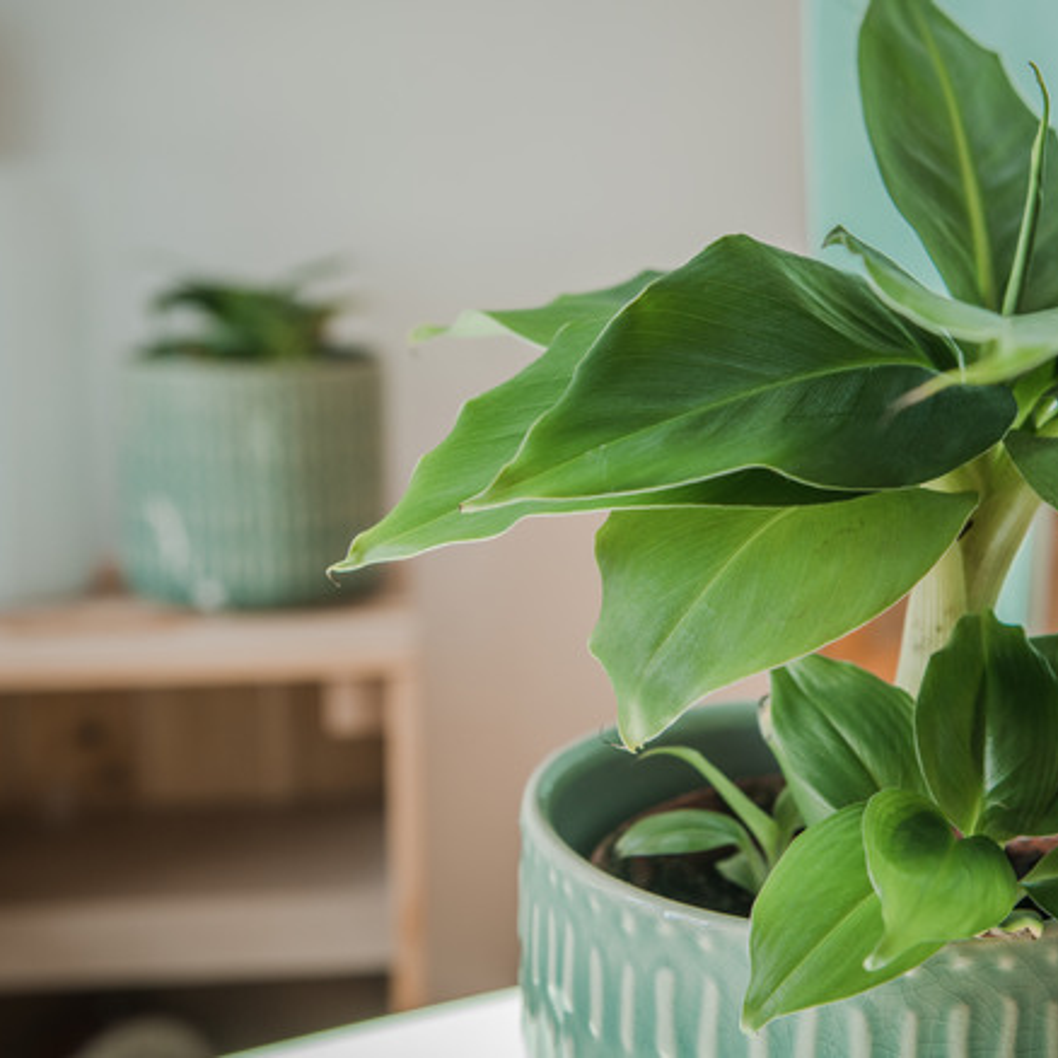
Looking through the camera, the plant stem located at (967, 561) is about 55.3 centimetres away.
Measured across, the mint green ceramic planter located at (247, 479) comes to 13.8 centimetres.
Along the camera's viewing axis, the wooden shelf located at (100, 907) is 118.4 centimetres out.
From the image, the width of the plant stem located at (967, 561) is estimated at 1.5 centimetres.
